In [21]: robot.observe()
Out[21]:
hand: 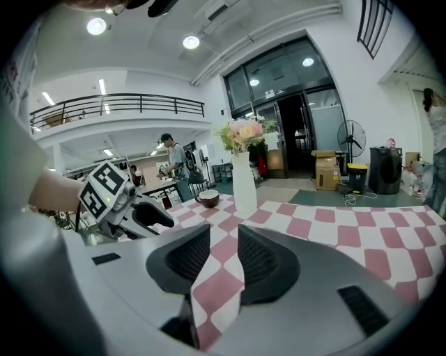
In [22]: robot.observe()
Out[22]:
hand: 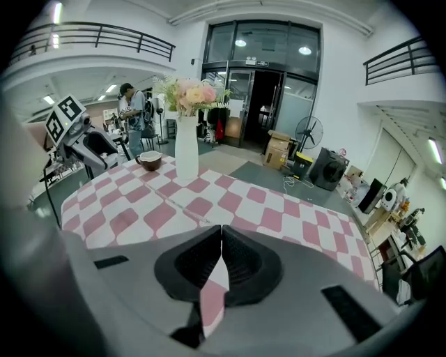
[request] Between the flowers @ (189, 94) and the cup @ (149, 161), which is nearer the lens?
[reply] the flowers
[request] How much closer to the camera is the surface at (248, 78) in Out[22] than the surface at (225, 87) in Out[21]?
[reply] 3.5 feet
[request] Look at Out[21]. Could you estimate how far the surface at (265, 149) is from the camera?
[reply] 10.7 feet
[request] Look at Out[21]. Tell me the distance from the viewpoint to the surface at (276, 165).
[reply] 10.3 feet
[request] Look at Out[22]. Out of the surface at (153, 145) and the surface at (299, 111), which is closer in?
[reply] the surface at (299, 111)
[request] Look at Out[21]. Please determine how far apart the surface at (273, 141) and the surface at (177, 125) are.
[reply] 10.1 feet
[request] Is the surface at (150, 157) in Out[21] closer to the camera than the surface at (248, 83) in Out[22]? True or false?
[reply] false
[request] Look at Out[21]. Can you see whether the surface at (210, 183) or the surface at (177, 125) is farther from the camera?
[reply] the surface at (210, 183)
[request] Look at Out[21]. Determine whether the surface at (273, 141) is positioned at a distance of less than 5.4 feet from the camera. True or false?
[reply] false
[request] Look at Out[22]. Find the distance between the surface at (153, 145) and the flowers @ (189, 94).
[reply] 11.1 feet
